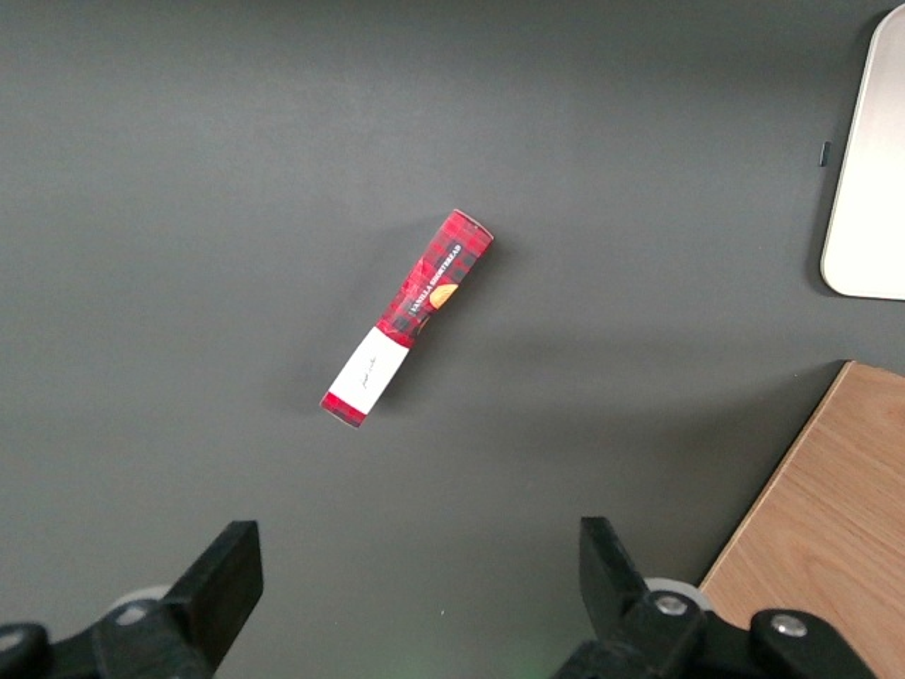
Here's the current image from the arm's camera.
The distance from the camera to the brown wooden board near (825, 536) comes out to 514 millimetres.
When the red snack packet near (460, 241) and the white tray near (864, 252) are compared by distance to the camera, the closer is the red snack packet.
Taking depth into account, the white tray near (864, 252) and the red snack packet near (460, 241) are 416 millimetres apart.
